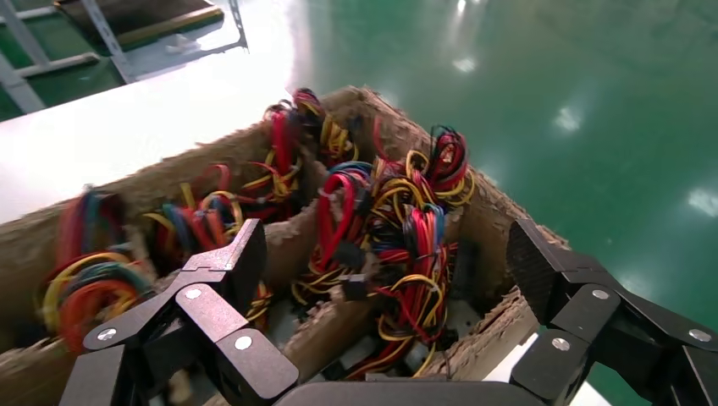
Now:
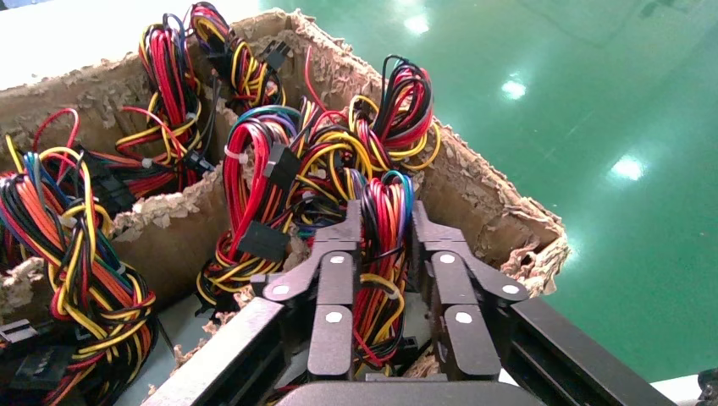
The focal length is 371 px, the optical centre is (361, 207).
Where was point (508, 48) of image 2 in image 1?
[559, 83]
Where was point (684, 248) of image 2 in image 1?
out of view
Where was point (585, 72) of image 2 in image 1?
[644, 103]
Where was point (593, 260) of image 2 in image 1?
[660, 296]
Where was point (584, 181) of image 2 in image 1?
[646, 214]
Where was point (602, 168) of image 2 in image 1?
[666, 201]
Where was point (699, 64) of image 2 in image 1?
out of view
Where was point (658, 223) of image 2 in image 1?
out of view
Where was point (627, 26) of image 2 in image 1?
[692, 54]
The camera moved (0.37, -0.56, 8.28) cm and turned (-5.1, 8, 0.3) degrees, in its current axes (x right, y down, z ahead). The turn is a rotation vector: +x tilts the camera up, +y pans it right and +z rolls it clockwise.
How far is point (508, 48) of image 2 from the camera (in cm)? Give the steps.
In image 1: (559, 83)
Lens distortion: small
Corrected for the turn = (559, 83) rotated by (5.1, -8, -0.3) degrees = (501, 53)
Disparity in x = 501 - 508 = -7 px, too small to triangulate
Depth by eye: about 185.9 cm
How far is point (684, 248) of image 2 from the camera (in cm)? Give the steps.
In image 1: out of view, so can't triangulate
Depth by eye: about 129.3 cm
